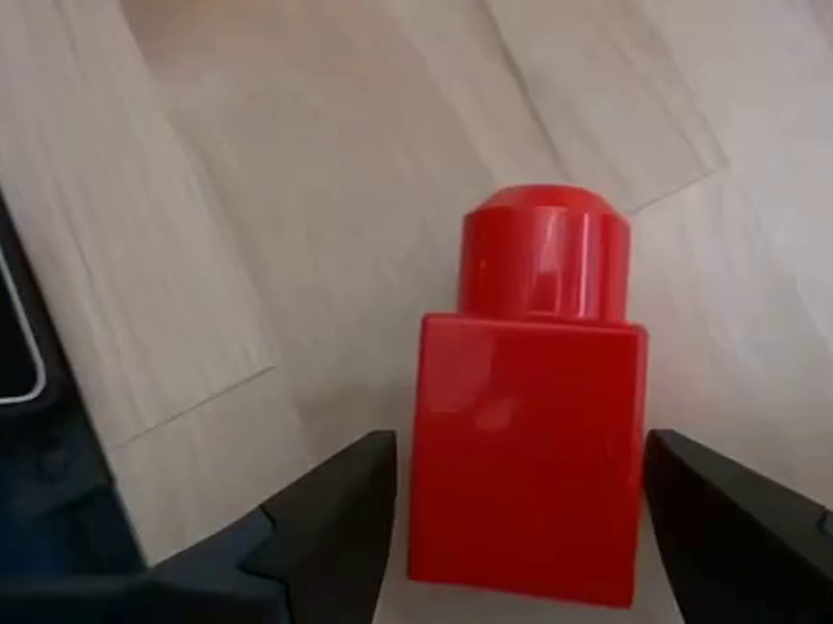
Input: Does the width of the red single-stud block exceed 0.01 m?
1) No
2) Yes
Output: 2
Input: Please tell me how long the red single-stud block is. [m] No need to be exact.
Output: 0.05 m
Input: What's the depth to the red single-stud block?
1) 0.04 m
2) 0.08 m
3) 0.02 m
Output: 2
